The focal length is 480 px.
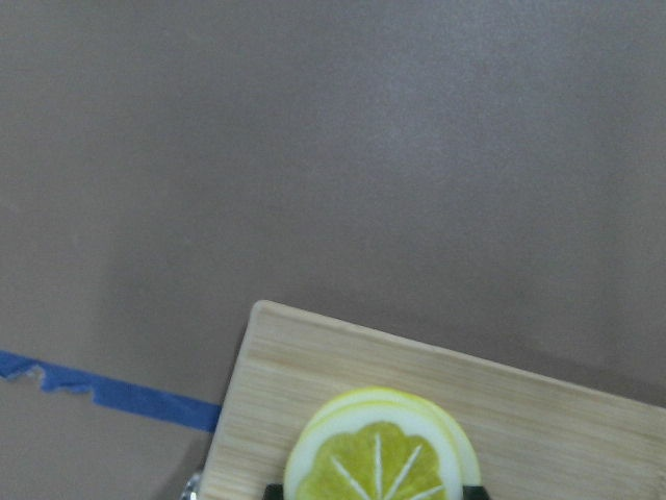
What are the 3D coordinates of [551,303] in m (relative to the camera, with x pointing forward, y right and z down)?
(0.189, 0.085, 0.022)

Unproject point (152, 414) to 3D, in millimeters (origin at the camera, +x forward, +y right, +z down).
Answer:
(175, -66, 60)

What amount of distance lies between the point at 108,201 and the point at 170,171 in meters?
0.026

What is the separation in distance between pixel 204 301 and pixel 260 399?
44 millimetres

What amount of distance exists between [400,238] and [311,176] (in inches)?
1.68

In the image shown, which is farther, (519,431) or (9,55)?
(9,55)

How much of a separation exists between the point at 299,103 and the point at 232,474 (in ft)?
0.458

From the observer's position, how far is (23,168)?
186mm

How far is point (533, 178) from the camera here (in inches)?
7.72

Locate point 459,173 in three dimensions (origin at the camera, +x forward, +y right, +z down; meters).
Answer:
(0.195, 0.051, -0.030)

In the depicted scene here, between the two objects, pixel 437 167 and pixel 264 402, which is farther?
pixel 437 167

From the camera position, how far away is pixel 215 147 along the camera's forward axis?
19.1 cm

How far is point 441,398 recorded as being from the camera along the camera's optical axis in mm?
165

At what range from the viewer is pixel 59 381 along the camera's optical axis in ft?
0.576

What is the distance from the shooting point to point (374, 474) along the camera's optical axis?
13.3 cm

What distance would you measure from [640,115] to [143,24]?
21.0cm

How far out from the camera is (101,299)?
0.592 ft

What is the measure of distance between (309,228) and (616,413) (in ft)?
0.421

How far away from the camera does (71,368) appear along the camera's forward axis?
17.6 cm

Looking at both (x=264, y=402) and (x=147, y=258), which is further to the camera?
(x=147, y=258)

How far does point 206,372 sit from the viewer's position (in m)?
0.179
